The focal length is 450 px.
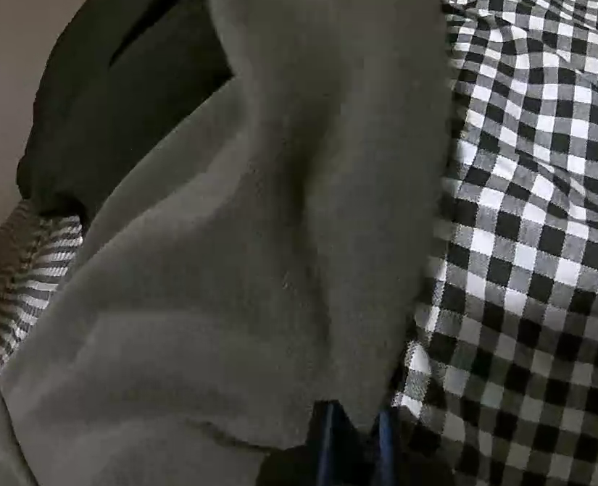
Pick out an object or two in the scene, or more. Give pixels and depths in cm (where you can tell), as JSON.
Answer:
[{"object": "striped cloth", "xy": [24, 265]}, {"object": "black-and-white checked shirt", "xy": [581, 198], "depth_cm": 14.8}, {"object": "grey fleece garment", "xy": [234, 271], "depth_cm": 15.6}]

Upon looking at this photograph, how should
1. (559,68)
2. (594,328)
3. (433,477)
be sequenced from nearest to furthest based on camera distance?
1. (433,477)
2. (594,328)
3. (559,68)

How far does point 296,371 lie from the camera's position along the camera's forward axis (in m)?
0.140

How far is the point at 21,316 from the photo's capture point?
0.396 m

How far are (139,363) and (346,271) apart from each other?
89 millimetres

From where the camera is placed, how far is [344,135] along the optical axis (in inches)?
5.99

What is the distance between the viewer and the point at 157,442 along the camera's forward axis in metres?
0.146

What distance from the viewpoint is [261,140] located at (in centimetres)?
15.5

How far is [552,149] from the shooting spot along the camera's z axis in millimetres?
170

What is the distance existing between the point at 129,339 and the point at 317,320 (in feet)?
0.264

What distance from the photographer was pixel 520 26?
20.1 centimetres

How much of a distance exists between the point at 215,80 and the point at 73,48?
18.9 cm

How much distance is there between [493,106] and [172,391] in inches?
7.10

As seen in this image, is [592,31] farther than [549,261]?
Yes

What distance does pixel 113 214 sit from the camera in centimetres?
19.9

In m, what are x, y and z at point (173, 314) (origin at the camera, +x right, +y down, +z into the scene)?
(-0.048, 0.026, 0.164)

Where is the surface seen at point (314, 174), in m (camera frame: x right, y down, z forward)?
(0.005, -0.024, 0.153)

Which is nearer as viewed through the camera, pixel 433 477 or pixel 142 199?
pixel 433 477
